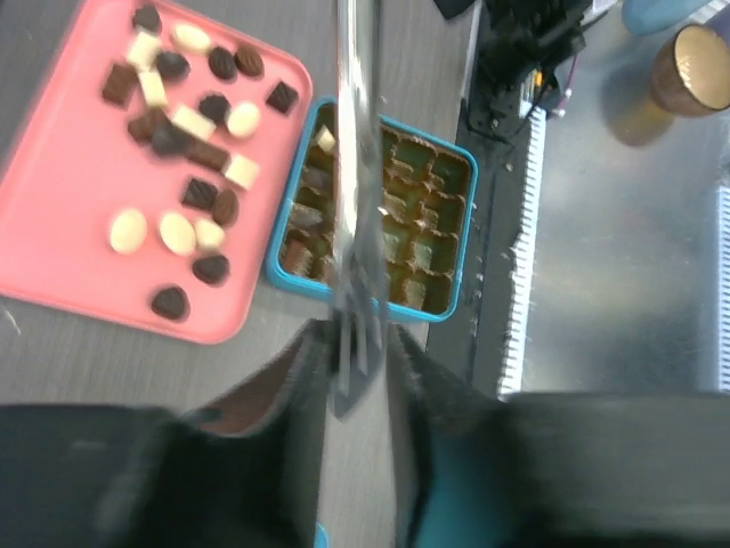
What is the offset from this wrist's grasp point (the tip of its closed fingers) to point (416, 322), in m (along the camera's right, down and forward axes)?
(0.056, 0.030, 0.319)

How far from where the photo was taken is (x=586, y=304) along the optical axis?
1.860 feet

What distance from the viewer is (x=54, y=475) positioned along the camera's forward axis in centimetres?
3.1

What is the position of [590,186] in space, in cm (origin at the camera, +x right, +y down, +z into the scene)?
(30.2, -12.1, 59.9)

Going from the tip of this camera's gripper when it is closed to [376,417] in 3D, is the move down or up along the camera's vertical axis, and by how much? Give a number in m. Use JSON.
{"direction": "down", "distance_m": 0.124}

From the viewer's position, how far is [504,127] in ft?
1.814

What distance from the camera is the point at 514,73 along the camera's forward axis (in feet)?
1.743

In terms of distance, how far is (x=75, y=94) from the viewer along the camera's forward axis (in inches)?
15.74

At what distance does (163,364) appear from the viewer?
395mm

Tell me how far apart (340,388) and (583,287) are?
1.705ft

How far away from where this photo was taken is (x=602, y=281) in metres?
0.581

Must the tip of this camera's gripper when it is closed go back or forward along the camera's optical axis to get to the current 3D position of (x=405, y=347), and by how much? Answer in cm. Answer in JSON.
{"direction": "back", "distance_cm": 3.4}

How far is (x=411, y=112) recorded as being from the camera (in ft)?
1.717

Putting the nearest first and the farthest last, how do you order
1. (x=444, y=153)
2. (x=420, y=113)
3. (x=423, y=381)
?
(x=423, y=381) → (x=444, y=153) → (x=420, y=113)

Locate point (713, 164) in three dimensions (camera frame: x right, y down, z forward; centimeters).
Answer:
(54.6, -17.5, 69.6)

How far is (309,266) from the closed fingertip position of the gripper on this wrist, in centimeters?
29.5

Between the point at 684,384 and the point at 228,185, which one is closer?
the point at 228,185

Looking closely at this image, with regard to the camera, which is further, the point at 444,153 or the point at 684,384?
the point at 684,384

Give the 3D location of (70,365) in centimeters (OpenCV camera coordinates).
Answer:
(-24.7, 7.5, 37.0)

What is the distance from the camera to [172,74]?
16.44 inches

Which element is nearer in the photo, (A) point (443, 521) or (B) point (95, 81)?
(A) point (443, 521)

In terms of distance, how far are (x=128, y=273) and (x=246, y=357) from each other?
12.9 centimetres

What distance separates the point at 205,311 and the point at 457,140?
34.8 cm

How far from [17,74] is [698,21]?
0.903m

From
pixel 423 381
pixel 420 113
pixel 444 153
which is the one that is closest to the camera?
pixel 423 381

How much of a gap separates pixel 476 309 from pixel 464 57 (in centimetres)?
31.9

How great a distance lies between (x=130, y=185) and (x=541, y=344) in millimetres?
472
